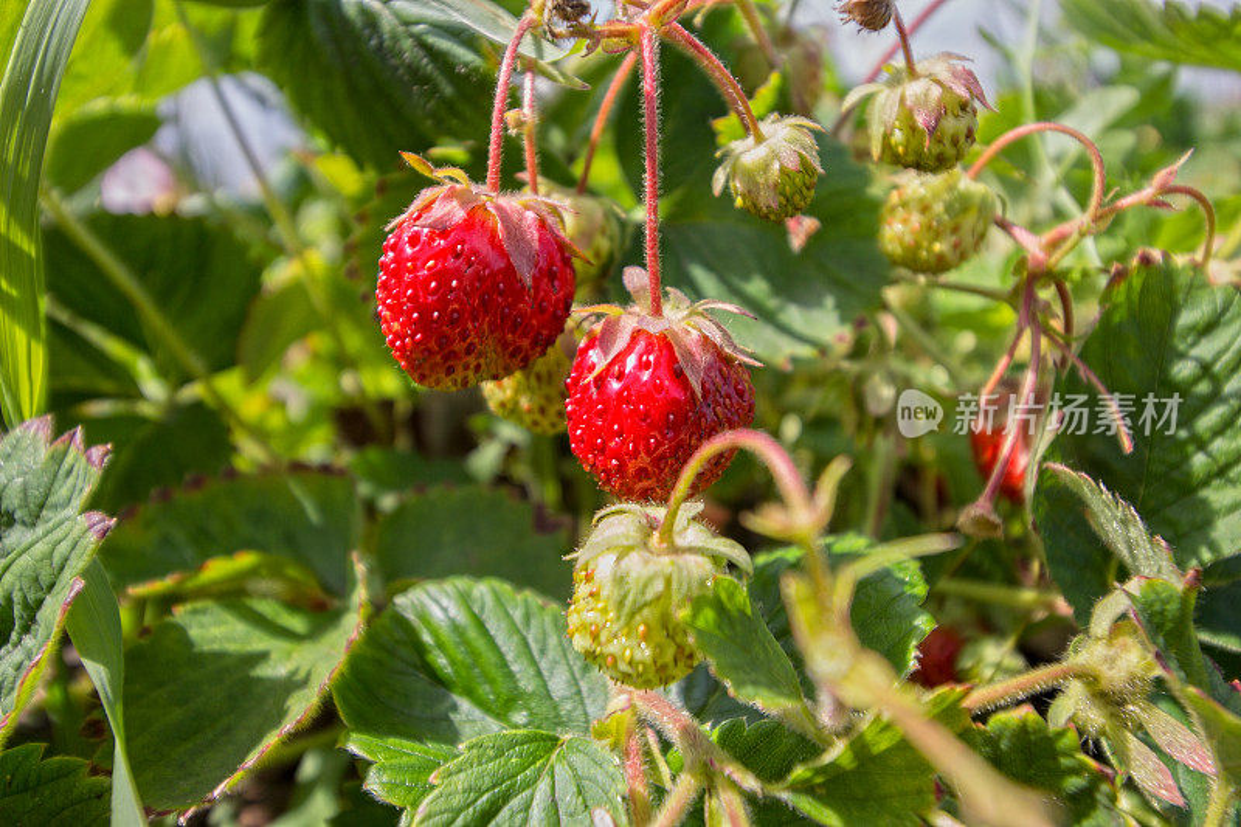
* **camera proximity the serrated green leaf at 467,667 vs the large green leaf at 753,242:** The serrated green leaf
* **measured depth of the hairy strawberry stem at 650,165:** 22.1 centimetres
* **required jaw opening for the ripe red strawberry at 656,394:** 2.5 centimetres
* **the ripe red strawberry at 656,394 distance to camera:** 21.3 centimetres
